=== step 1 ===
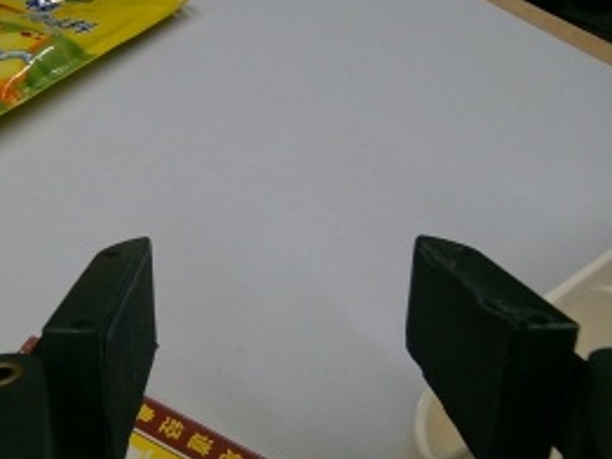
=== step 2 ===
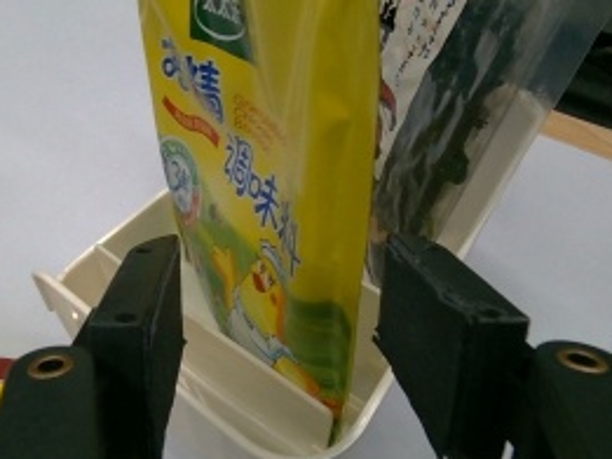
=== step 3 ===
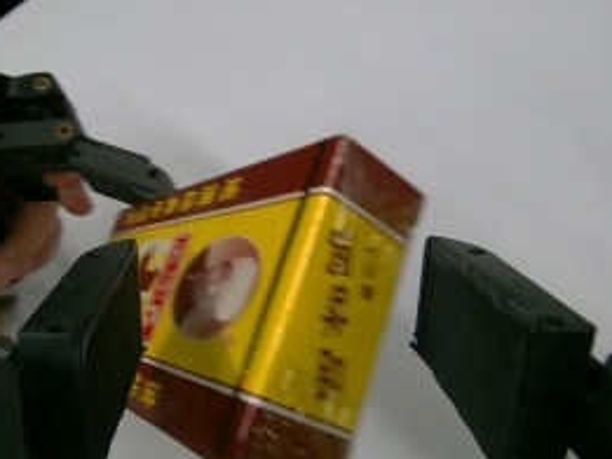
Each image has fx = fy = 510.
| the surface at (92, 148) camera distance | 16.1 cm. |
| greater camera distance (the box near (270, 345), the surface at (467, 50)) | The surface at (467, 50). |
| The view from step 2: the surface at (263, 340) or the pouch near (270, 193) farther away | The surface at (263, 340). |
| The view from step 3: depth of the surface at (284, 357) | 8.2 cm. |
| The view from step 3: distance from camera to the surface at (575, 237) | 25.8 cm. |
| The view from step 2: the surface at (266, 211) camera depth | 15.6 cm. |
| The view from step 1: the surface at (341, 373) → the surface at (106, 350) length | 15.5 cm. |
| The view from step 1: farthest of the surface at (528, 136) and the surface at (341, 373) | The surface at (528, 136). |
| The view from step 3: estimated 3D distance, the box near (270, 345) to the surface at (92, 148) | 11.2 cm. |
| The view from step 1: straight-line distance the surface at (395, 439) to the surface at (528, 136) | 21.8 cm. |
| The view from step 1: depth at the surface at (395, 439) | 19.6 cm. |
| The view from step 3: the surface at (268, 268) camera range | 9.2 cm. |
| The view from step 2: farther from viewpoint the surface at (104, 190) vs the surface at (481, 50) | The surface at (104, 190). |
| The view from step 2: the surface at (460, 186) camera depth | 18.6 cm. |
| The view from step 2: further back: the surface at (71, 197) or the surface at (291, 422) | The surface at (71, 197). |
